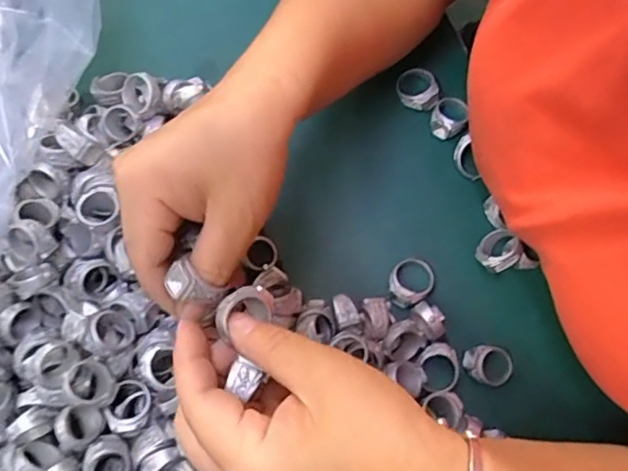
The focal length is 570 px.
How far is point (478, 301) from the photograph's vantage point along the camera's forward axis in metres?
0.36

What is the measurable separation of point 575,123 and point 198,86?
0.755ft

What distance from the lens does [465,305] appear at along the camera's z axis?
0.36 m

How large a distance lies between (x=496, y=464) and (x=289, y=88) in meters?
0.18

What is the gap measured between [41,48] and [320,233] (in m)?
0.22

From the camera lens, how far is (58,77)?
362 millimetres

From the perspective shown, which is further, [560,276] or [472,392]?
[472,392]

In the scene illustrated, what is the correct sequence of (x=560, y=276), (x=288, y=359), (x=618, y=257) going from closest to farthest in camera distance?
1. (x=288, y=359)
2. (x=618, y=257)
3. (x=560, y=276)

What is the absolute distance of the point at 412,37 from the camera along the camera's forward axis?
14.00 inches

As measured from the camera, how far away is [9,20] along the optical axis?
35.9 cm

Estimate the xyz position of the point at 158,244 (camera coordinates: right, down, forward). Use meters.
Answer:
(-0.068, 0.004, 0.249)

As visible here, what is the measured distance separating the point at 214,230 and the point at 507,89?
0.16 meters

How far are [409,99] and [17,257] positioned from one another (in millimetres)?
264

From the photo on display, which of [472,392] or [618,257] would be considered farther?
[472,392]

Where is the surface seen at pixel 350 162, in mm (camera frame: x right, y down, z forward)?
(25, -49, 385)

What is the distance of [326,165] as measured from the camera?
384 mm

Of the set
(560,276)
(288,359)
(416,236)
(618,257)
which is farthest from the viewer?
(416,236)

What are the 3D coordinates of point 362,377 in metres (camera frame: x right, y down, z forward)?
(0.019, 0.055, 0.223)

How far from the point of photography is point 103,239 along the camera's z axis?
1.073ft

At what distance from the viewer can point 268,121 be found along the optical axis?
256 millimetres

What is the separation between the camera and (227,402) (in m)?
0.22

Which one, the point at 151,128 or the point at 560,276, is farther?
the point at 151,128

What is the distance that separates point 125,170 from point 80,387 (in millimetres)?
132
